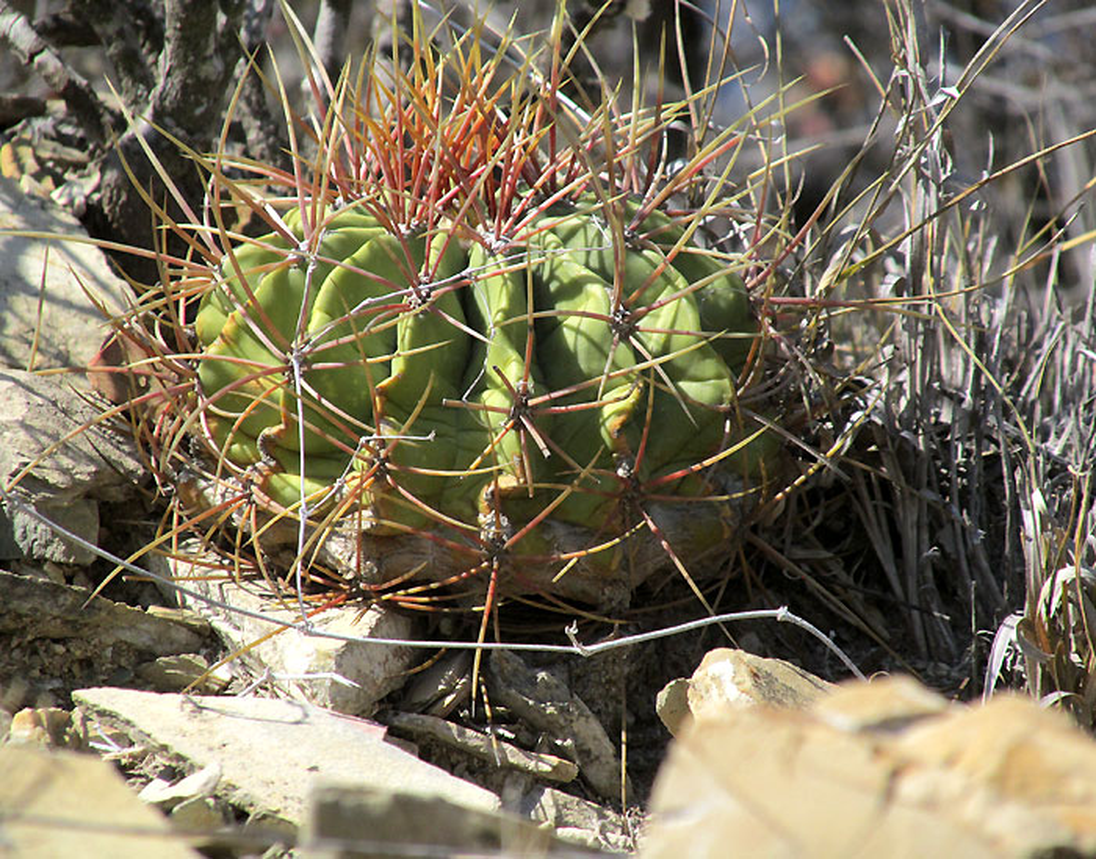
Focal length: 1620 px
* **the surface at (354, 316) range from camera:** 0.456 m
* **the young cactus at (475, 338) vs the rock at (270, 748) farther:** the young cactus
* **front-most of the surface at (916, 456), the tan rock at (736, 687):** the tan rock at (736, 687)
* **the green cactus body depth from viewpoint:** 0.472 m
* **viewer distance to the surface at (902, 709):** 0.315 m
